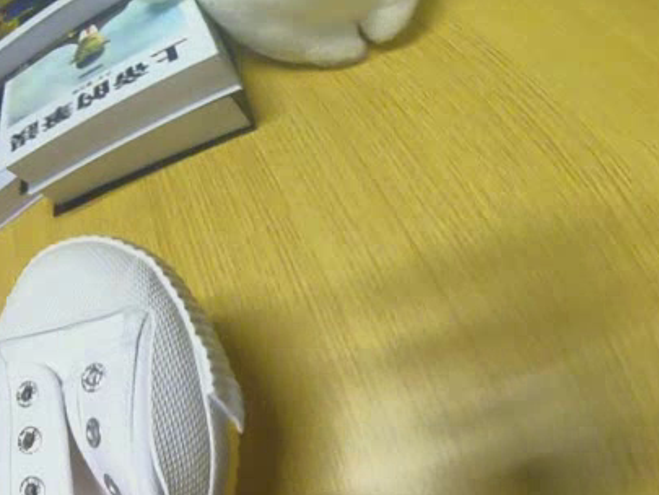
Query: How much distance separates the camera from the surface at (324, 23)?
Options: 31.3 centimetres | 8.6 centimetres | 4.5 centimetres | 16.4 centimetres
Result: 31.3 centimetres
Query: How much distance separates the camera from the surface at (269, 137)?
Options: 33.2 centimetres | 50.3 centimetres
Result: 33.2 centimetres
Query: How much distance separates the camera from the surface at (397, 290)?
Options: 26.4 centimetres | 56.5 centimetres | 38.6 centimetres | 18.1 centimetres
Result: 26.4 centimetres
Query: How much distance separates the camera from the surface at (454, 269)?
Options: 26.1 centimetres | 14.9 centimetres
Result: 26.1 centimetres
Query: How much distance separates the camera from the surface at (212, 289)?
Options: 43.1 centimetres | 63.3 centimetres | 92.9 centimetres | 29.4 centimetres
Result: 29.4 centimetres
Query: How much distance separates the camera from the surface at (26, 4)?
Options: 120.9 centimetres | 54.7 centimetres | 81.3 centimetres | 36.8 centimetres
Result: 36.8 centimetres
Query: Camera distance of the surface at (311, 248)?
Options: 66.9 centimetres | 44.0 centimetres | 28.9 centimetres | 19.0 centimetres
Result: 28.9 centimetres
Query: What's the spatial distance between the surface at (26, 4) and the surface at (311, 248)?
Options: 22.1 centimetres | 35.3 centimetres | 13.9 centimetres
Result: 35.3 centimetres
